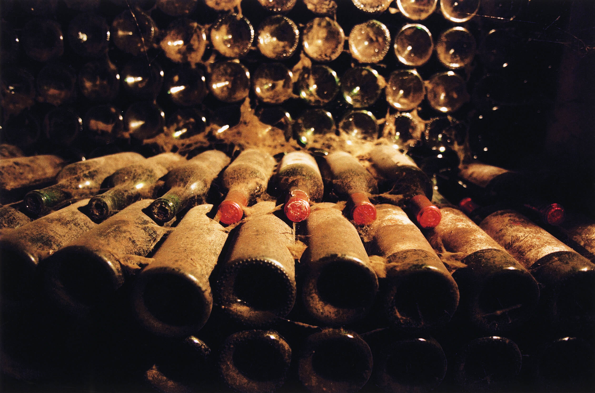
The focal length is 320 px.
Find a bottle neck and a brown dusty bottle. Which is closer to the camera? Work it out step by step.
Bottle neck: at (46, 198), depth ≈ 40.2 cm
Brown dusty bottle: at (486, 274), depth ≈ 30.9 cm
Depths: 30.9 < 40.2
Closer: brown dusty bottle
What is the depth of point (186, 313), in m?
0.311
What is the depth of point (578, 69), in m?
0.529
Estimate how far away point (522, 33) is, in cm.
57.6
